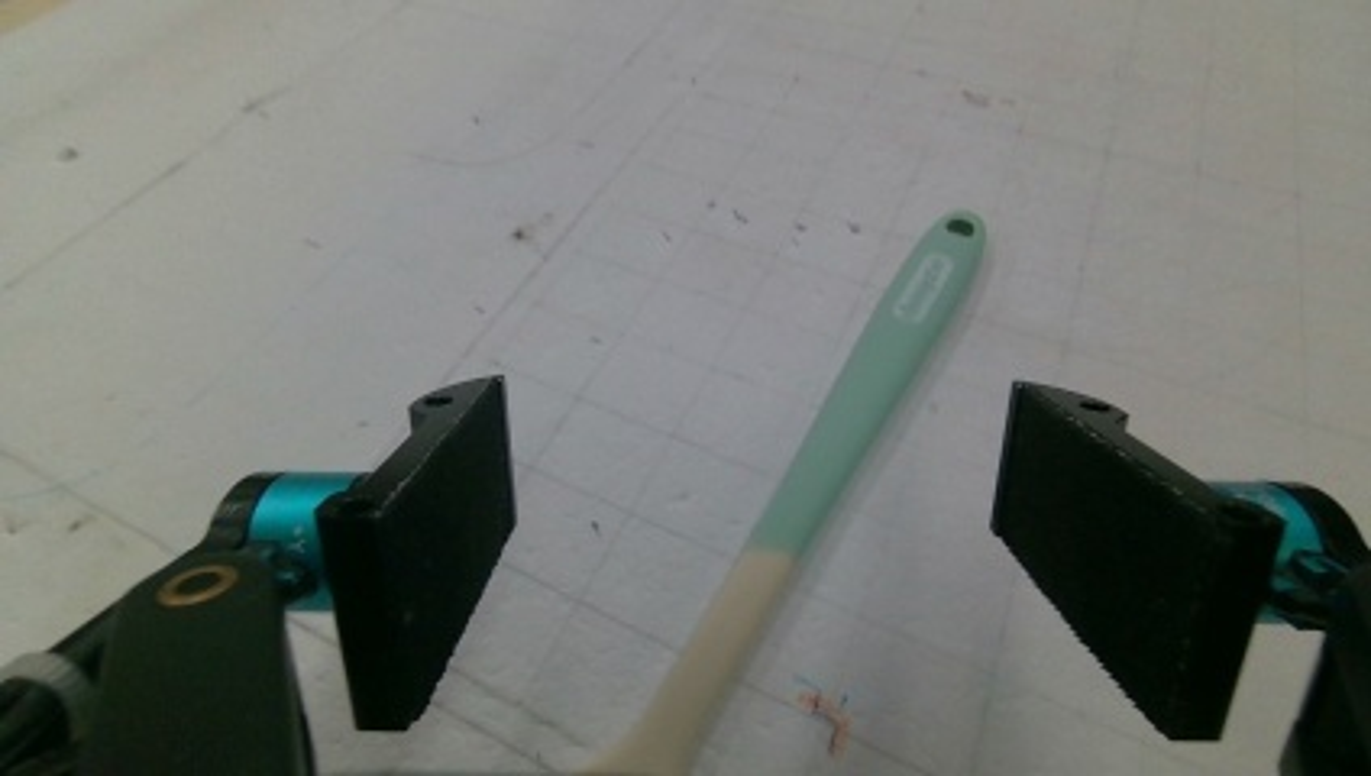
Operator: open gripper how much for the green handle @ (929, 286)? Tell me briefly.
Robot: The real width of the green handle @ (929, 286) is roughly 1.4 centimeters.
